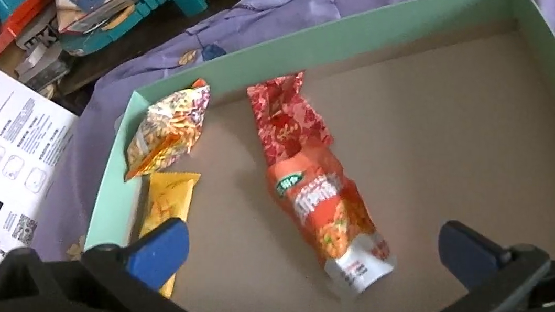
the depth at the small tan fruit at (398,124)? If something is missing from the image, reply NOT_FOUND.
NOT_FOUND

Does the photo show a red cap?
Nope

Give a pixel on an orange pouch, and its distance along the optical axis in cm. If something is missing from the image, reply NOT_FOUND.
(334,218), 25.1 centimeters

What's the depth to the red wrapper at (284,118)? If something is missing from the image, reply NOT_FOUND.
It's about 32.3 centimeters away.

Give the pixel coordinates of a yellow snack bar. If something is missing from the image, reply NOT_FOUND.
(166,202)

